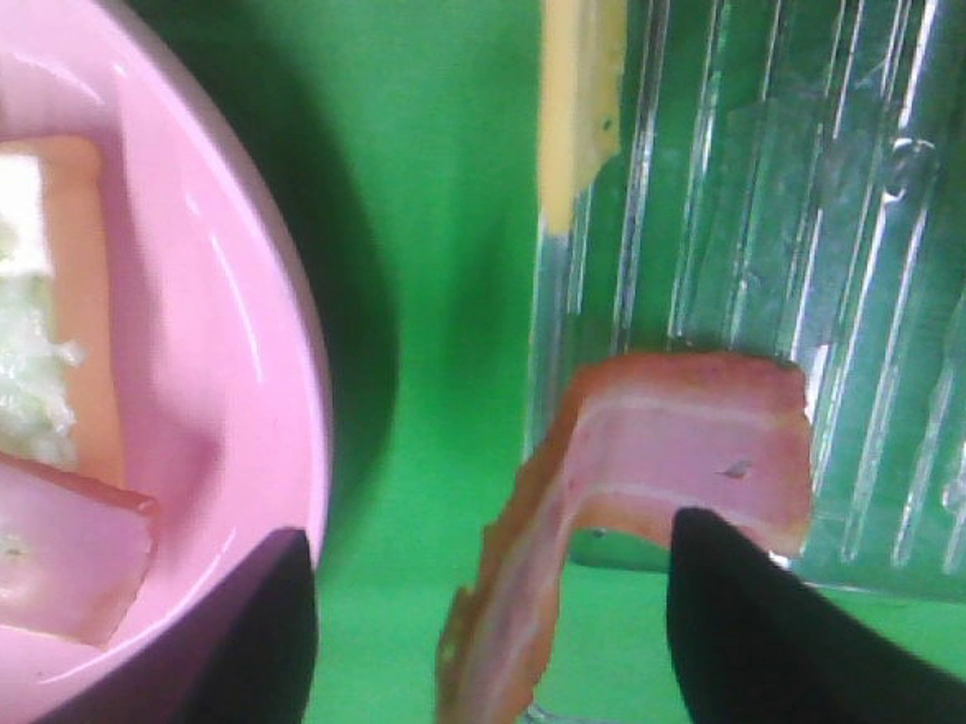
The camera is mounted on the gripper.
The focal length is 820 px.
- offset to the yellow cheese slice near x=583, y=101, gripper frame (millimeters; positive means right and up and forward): [+12, +67, -7]
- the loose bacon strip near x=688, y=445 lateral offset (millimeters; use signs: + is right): +47
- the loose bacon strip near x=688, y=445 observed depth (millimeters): 179
